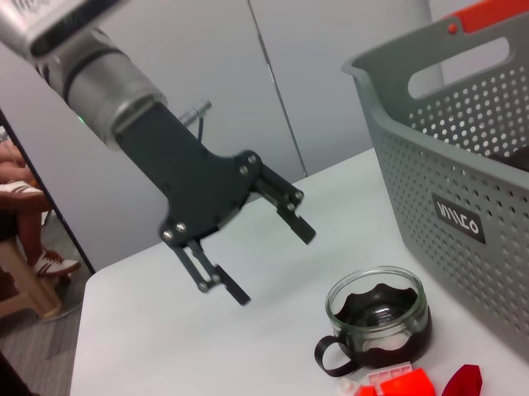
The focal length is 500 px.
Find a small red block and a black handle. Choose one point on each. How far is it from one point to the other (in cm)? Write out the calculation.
Small red block: pixel (414, 384), depth: about 34.2 cm
Black handle: pixel (329, 340), depth: about 37.0 cm
Gap in the image plane: about 5.8 cm
Depth gap = 37.0 - 34.2 = 2.8 cm
Total distance = sqrt(gap in the image plane^2 + depth gap^2) = sqrt(5.8^2 + 2.8^2) = 6.4 cm
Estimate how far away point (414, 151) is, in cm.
35.9
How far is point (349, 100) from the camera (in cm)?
80.1
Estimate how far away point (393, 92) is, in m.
0.48
